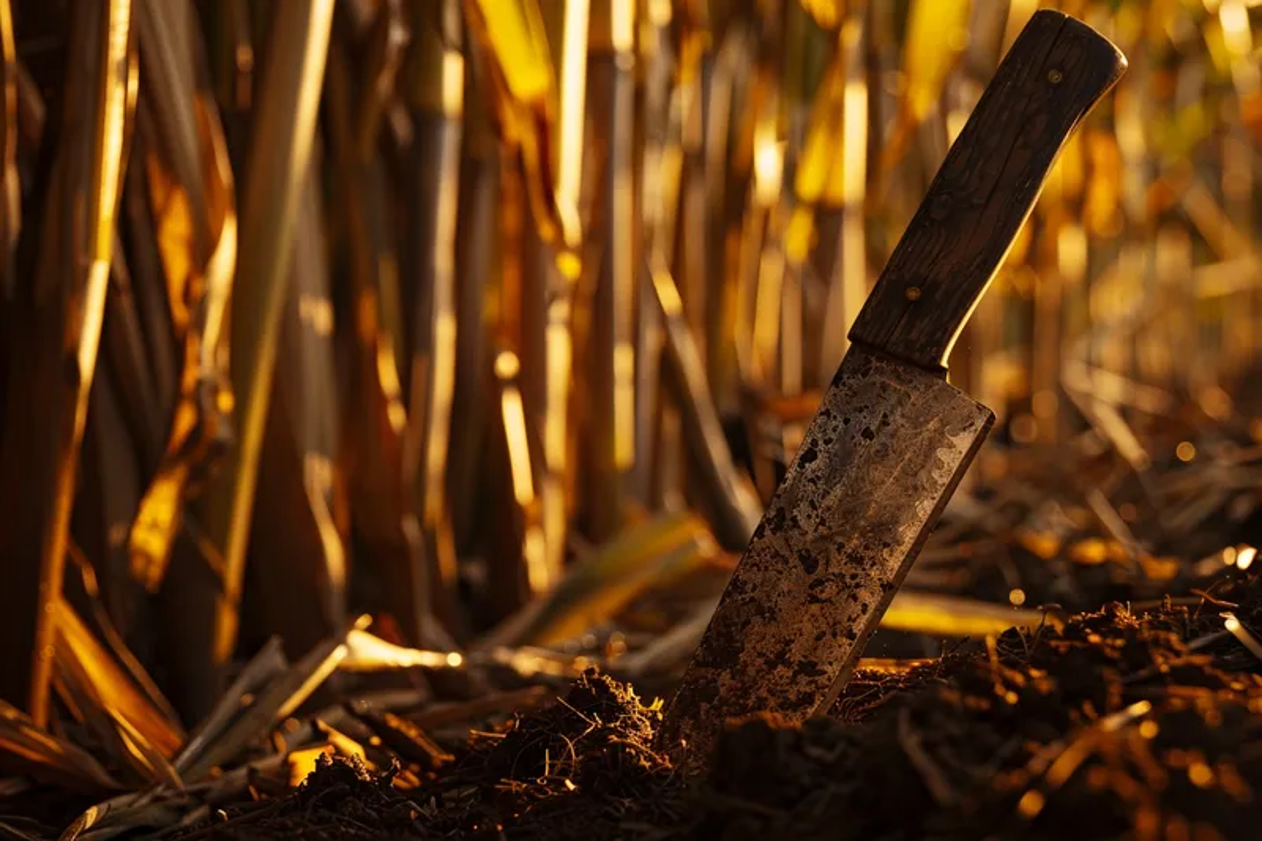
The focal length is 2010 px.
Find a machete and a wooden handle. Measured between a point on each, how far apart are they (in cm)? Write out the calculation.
Machete: at (887, 409), depth ~ 70.1 cm
Wooden handle: at (986, 186), depth ~ 69.3 cm
Gap across the image ~ 8.4 cm
Depth gap = 70.1 - 69.3 = 0.8 cm
Straight-line distance = sqrt(gap across the image**2 + depth gap**2) = sqrt(8.4**2 + 0.8**2) = 8.4 cm
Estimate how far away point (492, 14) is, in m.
0.92
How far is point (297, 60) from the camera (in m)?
0.85
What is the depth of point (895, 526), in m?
0.70
